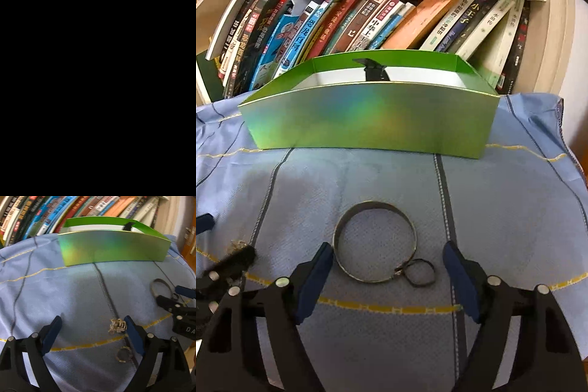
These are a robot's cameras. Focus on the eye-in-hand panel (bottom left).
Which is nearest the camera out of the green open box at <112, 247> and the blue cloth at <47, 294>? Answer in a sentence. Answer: The blue cloth is closest.
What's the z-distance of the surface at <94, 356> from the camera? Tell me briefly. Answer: 9.4 cm from the camera.
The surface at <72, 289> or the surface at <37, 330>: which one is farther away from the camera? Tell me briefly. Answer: The surface at <72, 289>.
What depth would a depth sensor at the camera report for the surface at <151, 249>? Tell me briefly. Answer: Close to 17.8 cm.
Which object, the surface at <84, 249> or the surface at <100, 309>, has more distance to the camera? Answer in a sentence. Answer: The surface at <84, 249>, it's more distant.
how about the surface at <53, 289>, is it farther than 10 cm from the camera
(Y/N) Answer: Y
